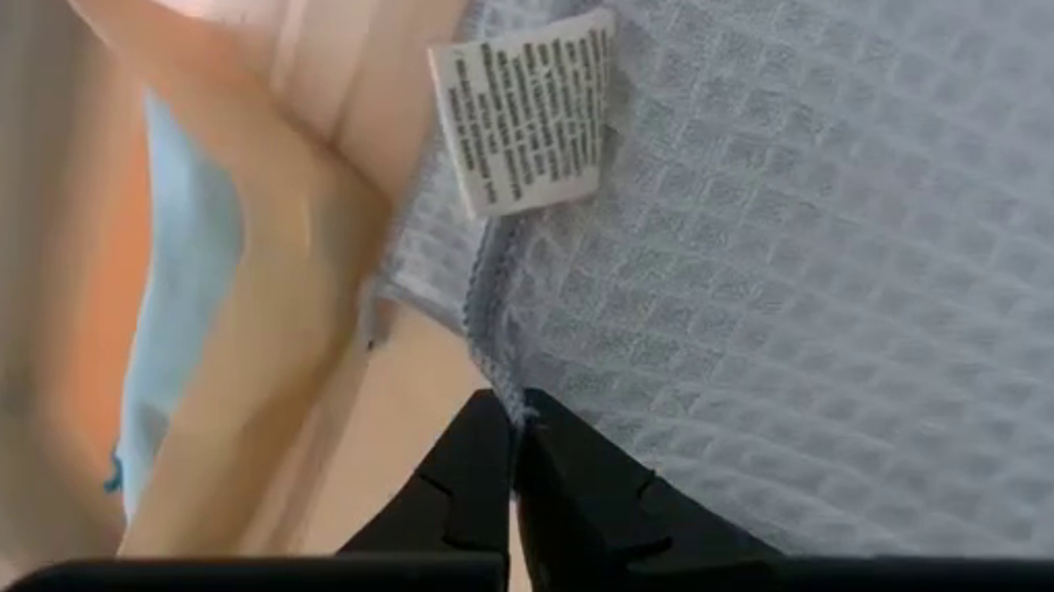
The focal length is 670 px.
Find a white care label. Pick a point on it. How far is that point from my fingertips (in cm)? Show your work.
Where the fingertips would meet: at (502, 431), depth ≈ 11.0 cm
White care label: at (522, 108), depth ≈ 12.6 cm
Forward = object depth - fingertip depth = 12.6 - 11.0 = 1.6 cm
Right of the fingertips ≈ 0.5 cm
Down from the fingertips ≈ -5.8 cm
Straight-line distance = sqrt(forward^2 + right^2 + down^2) = sqrt(1.6^2 + 0.5^2 + (-5.8)^2) = 6.0 cm
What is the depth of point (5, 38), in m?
0.286
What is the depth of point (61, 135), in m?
0.331
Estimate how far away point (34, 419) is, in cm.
39.0
